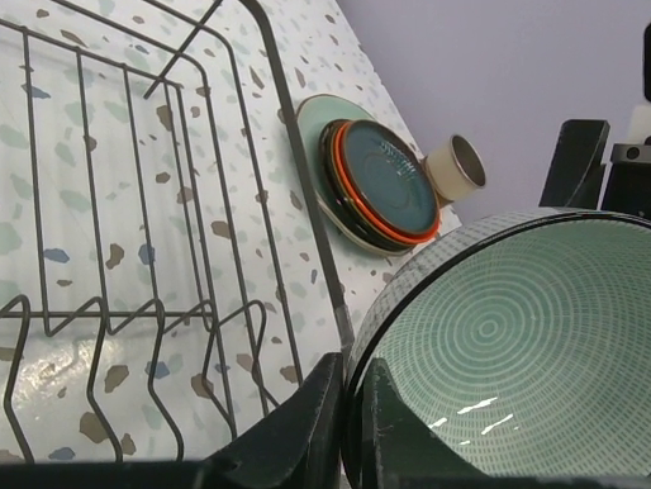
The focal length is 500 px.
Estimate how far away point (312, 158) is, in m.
0.484
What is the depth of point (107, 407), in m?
0.284
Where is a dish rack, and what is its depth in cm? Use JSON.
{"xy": [133, 251], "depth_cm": 33.2}
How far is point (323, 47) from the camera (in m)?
0.626
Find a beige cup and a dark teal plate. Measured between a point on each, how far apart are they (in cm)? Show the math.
Beige cup: pixel (454, 166), depth: about 59.7 cm
Dark teal plate: pixel (386, 172), depth: about 53.9 cm
Difference across the image: about 8.4 cm
Depth difference = 59.7 - 53.9 = 5.8 cm
Distance = sqrt(difference across the image^2 + depth difference^2) = sqrt(8.4^2 + 5.8^2) = 10.2 cm
